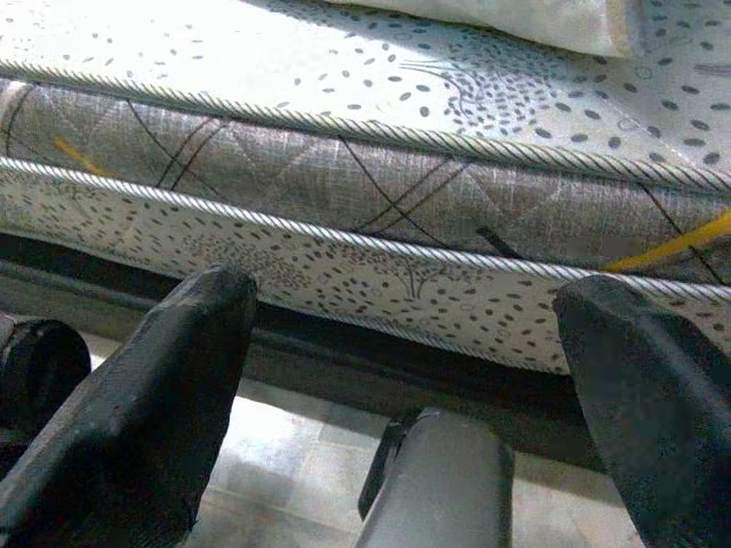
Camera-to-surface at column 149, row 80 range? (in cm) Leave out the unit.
28.7
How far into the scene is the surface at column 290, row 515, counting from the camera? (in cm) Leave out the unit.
53.0
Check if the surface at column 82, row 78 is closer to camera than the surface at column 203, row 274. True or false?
False.
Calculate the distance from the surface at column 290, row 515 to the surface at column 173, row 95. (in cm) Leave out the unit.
46.2
